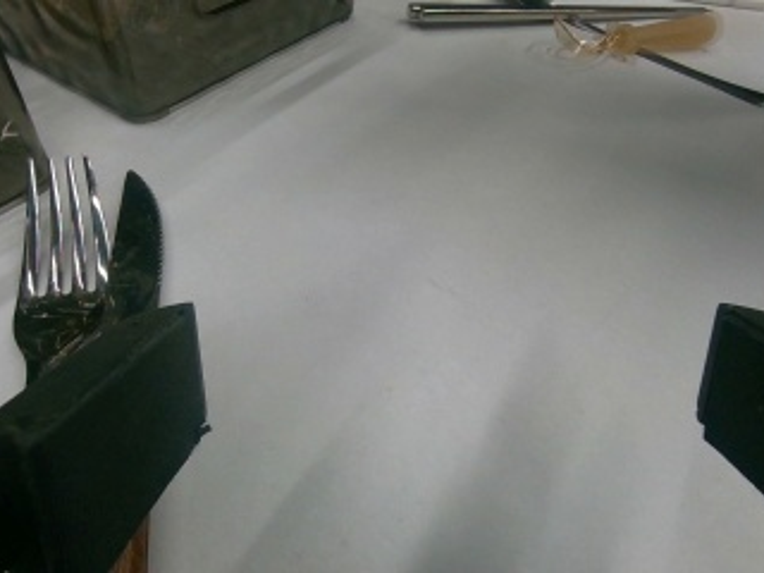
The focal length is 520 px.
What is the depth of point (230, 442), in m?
0.13
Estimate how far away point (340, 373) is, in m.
0.15
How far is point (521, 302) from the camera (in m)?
0.18
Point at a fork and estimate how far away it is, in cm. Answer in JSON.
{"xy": [56, 313], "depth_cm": 14.5}
